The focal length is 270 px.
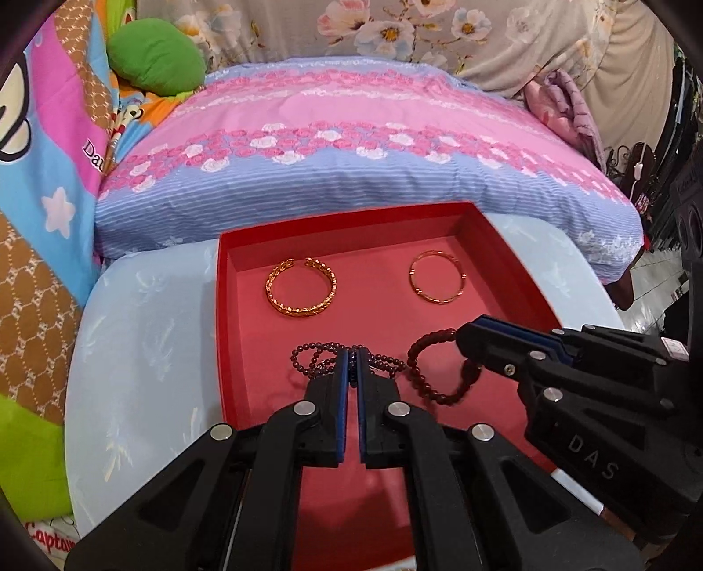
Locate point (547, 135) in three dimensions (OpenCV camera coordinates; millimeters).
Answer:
(652, -498, 619)

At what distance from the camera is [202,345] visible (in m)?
0.190

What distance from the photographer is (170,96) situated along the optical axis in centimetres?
43.6

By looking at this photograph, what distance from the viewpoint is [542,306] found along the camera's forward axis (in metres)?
0.182

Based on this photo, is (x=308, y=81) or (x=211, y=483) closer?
(x=211, y=483)

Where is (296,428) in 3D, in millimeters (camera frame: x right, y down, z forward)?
(-16, 41, 69)

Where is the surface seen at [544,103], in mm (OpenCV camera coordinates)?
(755, -713, 669)

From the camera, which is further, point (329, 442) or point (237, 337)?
point (237, 337)

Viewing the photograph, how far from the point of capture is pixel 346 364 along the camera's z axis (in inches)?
4.25

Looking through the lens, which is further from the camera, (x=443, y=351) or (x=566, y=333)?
(x=443, y=351)

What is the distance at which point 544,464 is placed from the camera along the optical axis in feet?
0.433

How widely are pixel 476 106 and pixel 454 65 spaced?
15.06 inches

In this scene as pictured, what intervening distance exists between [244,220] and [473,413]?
298mm

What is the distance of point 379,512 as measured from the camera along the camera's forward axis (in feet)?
0.419

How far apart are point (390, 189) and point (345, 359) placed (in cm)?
24.6

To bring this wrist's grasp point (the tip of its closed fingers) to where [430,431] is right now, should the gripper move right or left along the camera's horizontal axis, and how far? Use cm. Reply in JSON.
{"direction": "right", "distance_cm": 2.3}

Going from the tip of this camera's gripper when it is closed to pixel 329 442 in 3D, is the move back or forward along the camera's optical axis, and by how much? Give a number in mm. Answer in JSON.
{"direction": "back", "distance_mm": 62}

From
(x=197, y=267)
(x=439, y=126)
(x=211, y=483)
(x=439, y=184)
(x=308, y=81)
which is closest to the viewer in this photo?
(x=211, y=483)

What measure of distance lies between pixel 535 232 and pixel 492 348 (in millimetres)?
294

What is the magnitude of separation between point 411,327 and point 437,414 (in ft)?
0.240

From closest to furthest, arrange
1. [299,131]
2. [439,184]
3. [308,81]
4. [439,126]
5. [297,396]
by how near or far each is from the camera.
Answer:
[297,396]
[439,184]
[299,131]
[439,126]
[308,81]

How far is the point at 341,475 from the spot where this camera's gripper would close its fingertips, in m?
0.089

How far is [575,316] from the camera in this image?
0.229 meters

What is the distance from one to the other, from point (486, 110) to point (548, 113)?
39.6 cm

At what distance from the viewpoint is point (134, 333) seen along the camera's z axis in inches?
7.31

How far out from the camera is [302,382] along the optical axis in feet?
0.592

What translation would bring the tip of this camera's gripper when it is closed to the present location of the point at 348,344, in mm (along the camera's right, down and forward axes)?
(-2, 9, 71)
